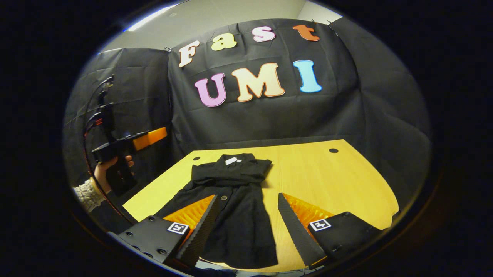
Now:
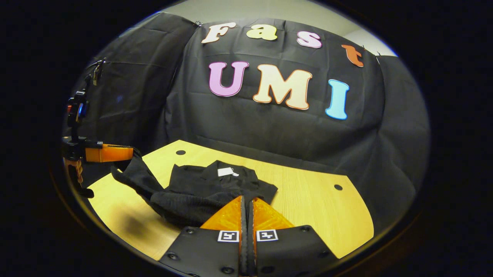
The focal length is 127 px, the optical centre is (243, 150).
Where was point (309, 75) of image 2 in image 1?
[275, 65]
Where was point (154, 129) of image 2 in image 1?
[170, 150]
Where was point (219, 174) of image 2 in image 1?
[227, 163]
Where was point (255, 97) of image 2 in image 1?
[239, 98]
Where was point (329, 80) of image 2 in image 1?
[294, 63]
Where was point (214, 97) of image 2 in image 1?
[209, 109]
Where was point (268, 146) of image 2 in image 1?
[266, 134]
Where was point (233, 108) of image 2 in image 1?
[226, 113]
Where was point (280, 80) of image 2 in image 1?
[253, 77]
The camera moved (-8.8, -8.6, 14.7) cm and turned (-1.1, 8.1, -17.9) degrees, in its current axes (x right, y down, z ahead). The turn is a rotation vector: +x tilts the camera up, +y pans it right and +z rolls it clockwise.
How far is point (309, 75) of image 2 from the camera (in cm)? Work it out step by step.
In image 1: (275, 65)
Lens distortion: too large to triangulate
Estimated depth ≈ 61.0 cm
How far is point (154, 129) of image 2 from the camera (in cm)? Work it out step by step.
In image 1: (170, 150)
Lens distortion: too large to triangulate
Estimated depth ≈ 82.5 cm
